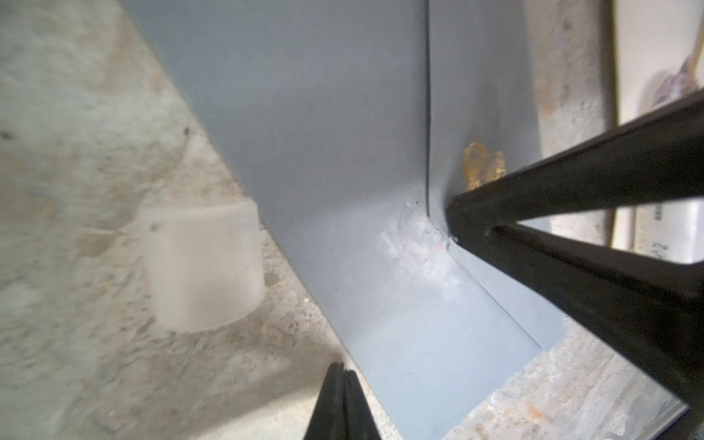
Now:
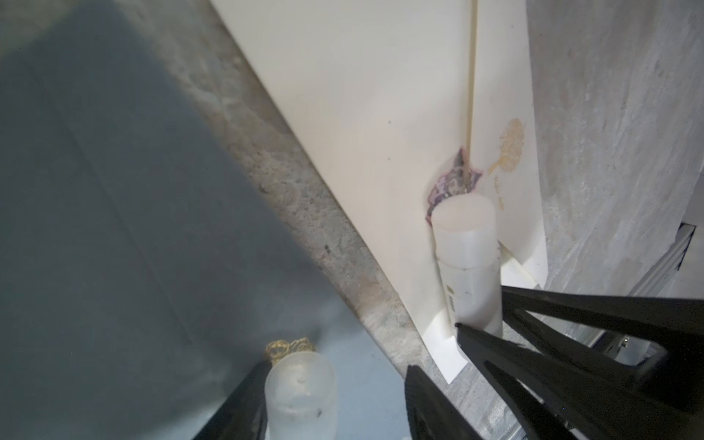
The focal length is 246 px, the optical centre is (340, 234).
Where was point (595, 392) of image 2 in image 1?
moved
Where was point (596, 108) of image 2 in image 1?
out of view
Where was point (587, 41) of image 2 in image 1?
out of view
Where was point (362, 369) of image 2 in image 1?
hidden
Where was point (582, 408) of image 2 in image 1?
moved
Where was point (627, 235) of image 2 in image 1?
out of view
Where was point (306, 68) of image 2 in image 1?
out of view
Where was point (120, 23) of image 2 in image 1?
out of view
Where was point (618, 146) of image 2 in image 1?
out of view
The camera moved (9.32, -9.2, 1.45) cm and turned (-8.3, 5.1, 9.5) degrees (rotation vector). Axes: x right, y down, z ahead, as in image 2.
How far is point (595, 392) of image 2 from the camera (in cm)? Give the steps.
In image 1: it moved, so can't triangulate
Depth by eye ~ 7.8 cm
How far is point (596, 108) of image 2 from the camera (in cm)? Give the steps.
In image 1: out of view, so can't triangulate
Depth by eye ~ 15.3 cm
